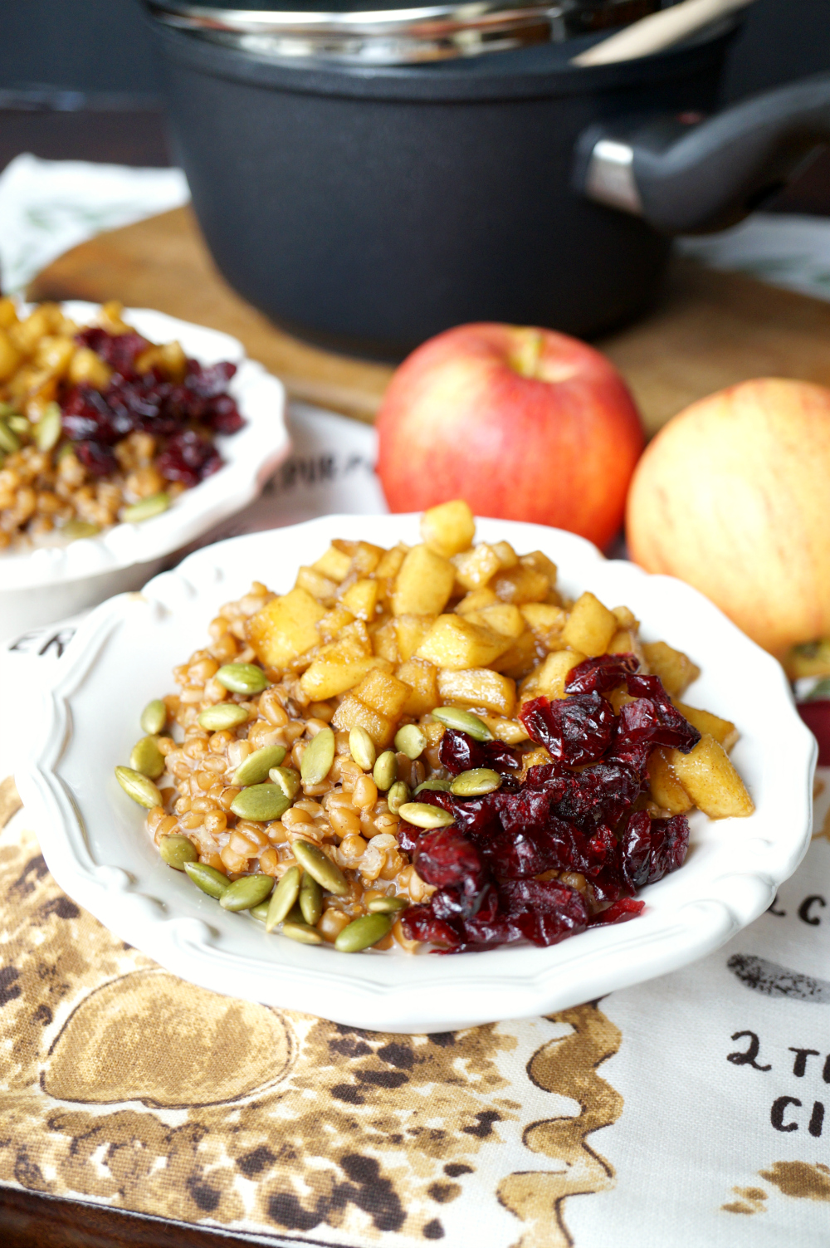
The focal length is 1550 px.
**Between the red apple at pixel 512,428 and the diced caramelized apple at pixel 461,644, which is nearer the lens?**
Of the two, the diced caramelized apple at pixel 461,644 and the red apple at pixel 512,428, the one nearest the camera is the diced caramelized apple.

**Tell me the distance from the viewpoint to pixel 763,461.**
In camera coordinates, pixel 763,461 has a depth of 0.442 meters.

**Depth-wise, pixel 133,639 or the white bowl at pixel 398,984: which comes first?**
In the depth comparison of pixel 133,639 and the white bowl at pixel 398,984, the closer one is the white bowl at pixel 398,984.

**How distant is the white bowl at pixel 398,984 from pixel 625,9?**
The direct distance between pixel 625,9 and the white bowl at pixel 398,984 works out to 0.326 meters.

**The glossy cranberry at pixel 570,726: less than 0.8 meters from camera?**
yep

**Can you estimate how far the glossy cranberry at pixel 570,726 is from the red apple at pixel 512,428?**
The straight-line distance between the red apple at pixel 512,428 and the glossy cranberry at pixel 570,726 is 0.149 meters.

